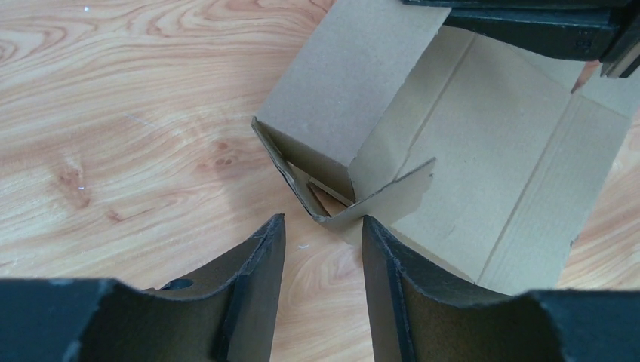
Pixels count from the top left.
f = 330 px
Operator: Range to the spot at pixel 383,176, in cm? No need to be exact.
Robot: approximately 23cm
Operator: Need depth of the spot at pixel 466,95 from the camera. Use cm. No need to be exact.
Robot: approximately 25cm
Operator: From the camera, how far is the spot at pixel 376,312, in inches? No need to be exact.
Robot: approximately 4in
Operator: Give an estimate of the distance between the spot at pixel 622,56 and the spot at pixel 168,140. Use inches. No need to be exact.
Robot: approximately 9in
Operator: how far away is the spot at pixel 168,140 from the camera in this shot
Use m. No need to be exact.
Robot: approximately 0.21m
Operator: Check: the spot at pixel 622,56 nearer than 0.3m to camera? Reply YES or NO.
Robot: YES
